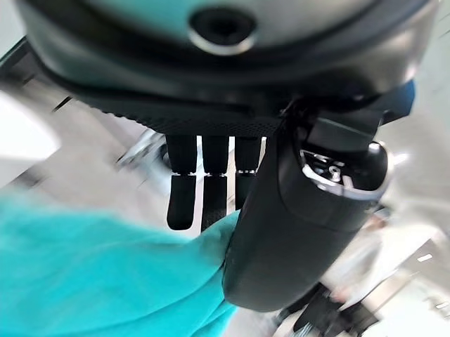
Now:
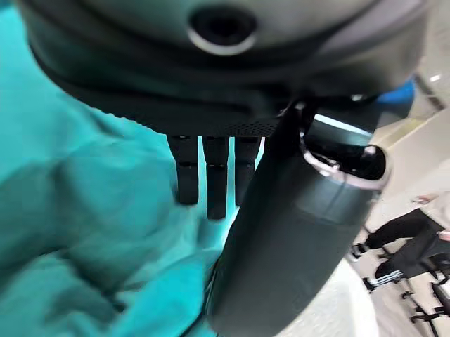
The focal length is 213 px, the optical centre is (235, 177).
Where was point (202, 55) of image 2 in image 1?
on the gripper
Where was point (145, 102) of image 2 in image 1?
on the gripper
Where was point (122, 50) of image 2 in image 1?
on the gripper
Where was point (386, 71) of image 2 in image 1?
on the gripper
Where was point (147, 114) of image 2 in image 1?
on the gripper
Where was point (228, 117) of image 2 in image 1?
on the gripper
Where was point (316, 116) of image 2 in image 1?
moved
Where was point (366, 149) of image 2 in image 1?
on the gripper
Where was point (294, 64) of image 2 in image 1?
on the gripper
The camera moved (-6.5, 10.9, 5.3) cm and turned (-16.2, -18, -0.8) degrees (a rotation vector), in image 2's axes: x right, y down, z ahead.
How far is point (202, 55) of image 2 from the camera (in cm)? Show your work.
Match in image 1: it moves with the camera, so can't triangulate
Depth ≈ 4.9 cm
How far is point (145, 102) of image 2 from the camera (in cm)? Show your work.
Match in image 1: it moves with the camera, so can't triangulate
Depth ≈ 6.2 cm
